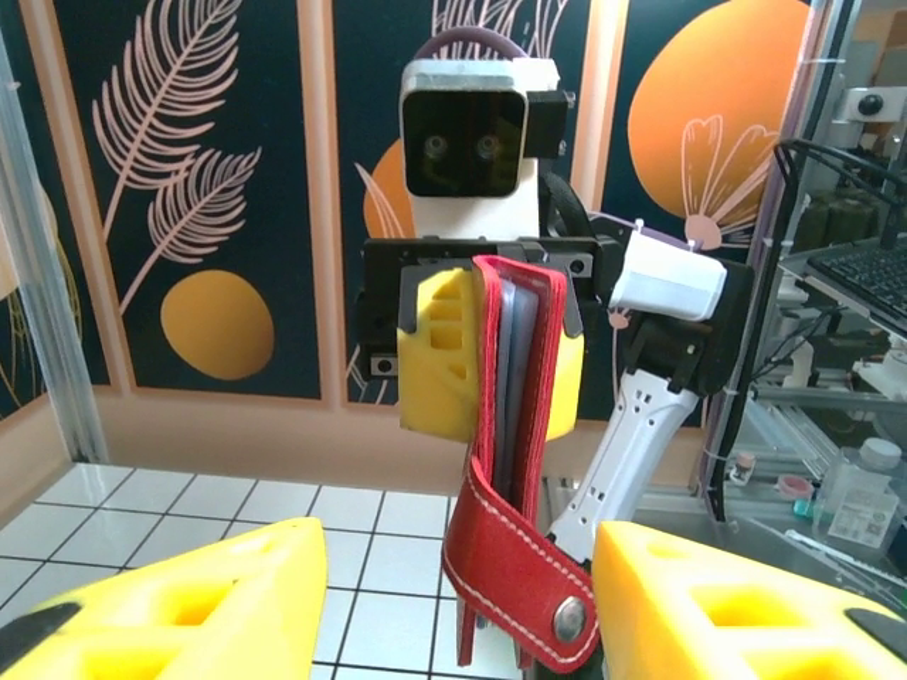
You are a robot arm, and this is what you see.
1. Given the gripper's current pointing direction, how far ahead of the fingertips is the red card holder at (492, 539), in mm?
24 millimetres
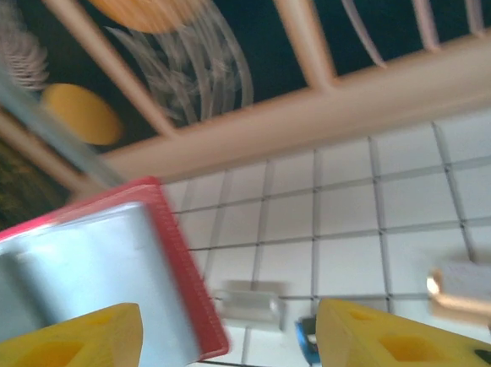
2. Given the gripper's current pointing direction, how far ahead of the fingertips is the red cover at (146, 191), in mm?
71 millimetres
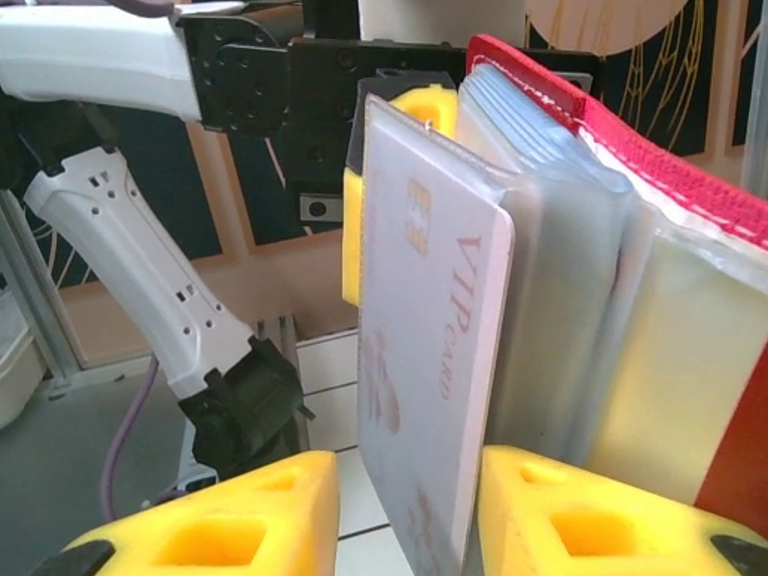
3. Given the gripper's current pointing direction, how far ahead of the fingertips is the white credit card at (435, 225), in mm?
10 millimetres
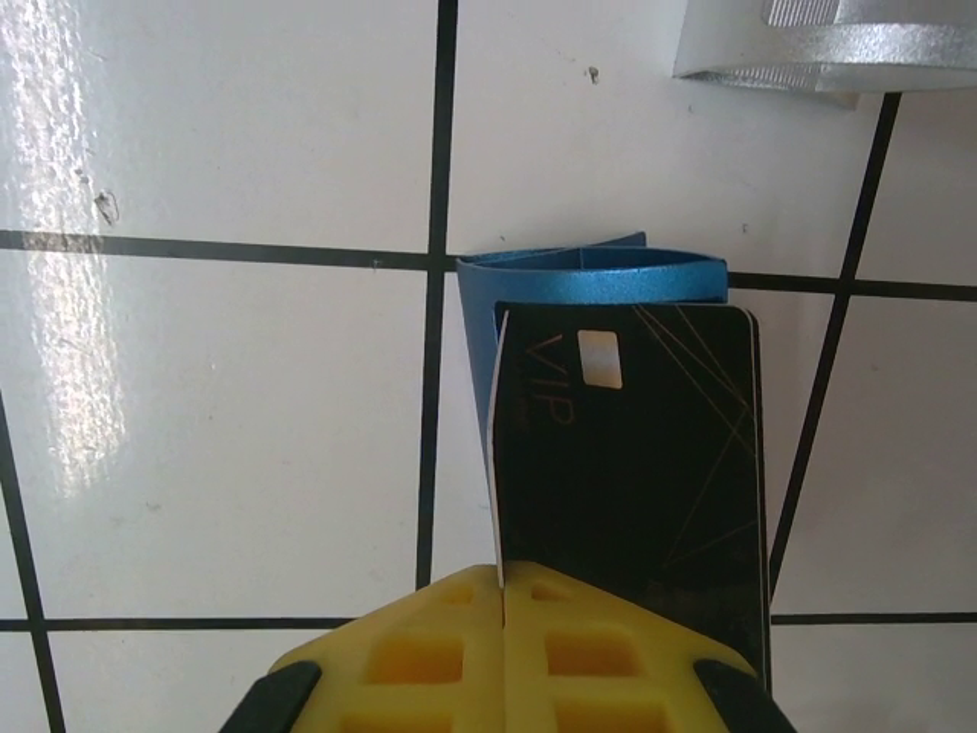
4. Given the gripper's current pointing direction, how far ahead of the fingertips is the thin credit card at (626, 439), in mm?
19 millimetres
